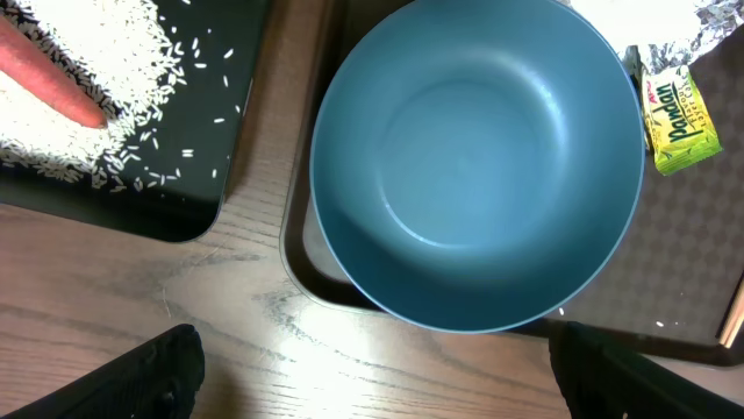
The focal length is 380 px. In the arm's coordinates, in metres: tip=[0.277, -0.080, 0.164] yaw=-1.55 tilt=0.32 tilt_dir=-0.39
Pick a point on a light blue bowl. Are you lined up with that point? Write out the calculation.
Light blue bowl: at (477, 162)
Spot straight below the gripper: (342, 228)
Offset right in the picture ≈ 0.098 m
Offset up in the picture ≈ 0.040 m
Picture right, in the arm's axes = (cos(yaw), sin(yaw)) = (cos(-1.55), sin(-1.55)) = (0.021, -1.000)
Picture up, in the arm's axes = (-sin(yaw), cos(yaw)) = (1.000, 0.021)
Move = offset right × picture right + offset up × picture up = 0.098 × (0.021, -1.000) + 0.040 × (1.000, 0.021) = (0.042, -0.097) m
New position = tip + move = (0.277, -0.080) + (0.042, -0.097) = (0.319, -0.177) m
Length of the move = √(0.042² + (-0.097)²) = 0.106 m
Lined up (within 0.02 m)? 0.106 ≥ 0.02, so no
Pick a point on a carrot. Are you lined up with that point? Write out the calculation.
Carrot: at (27, 65)
Spot straight below the gripper: (342, 228)
Offset right in the picture ≈ -0.175 m
Offset up in the picture ≈ 0.094 m
Picture right, in the arm's axes = (cos(yaw), sin(yaw)) = (cos(-1.55), sin(-1.55)) = (0.021, -1.000)
Picture up, in the arm's axes = (-sin(yaw), cos(yaw)) = (1.000, 0.021)
Move = offset right × picture right + offset up × picture up = -0.175 × (0.021, -1.000) + 0.094 × (1.000, 0.021) = (0.090, 0.177) m
New position = tip + move = (0.277, -0.080) + (0.090, 0.177) = (0.367, 0.097) m
Length of the move = √(0.090² + 0.177²) = 0.199 m
Lined up (within 0.02 m)? 0.199 ≥ 0.02, so no
